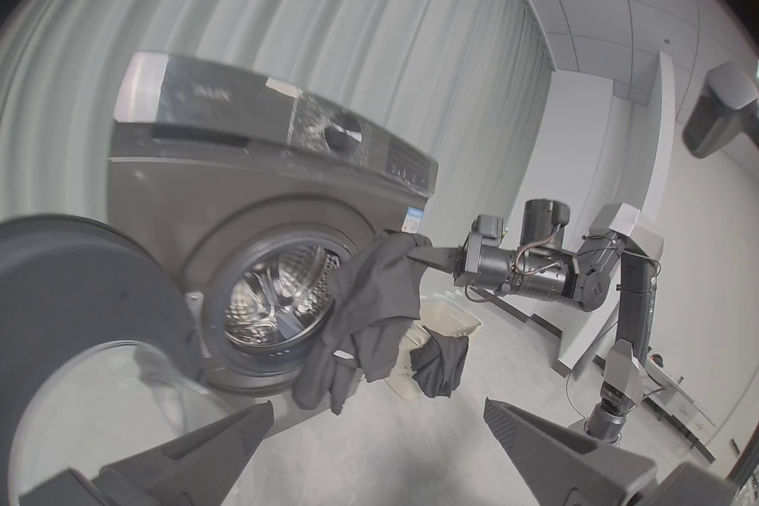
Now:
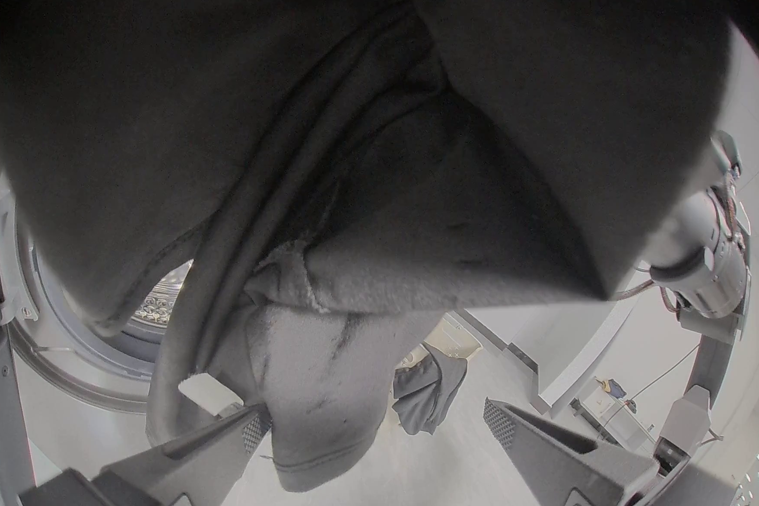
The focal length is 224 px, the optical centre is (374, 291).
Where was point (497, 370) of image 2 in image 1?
[517, 342]
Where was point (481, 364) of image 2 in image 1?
[500, 337]
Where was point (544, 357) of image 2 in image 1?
[566, 324]
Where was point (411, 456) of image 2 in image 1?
[436, 416]
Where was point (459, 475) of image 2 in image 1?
[478, 429]
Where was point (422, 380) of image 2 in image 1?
[429, 356]
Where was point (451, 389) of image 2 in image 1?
[454, 361]
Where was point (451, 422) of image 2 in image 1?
[469, 388]
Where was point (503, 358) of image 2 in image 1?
[526, 328]
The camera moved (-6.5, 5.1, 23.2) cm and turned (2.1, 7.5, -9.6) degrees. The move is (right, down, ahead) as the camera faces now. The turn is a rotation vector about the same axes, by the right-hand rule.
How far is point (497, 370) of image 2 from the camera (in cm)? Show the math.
Match in image 1: (517, 342)
Lens distortion: too large to triangulate
Depth by eye ≈ 158.4 cm
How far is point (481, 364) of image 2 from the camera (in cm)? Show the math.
Match in image 1: (500, 337)
Lens distortion: too large to triangulate
Depth by eye ≈ 153.9 cm
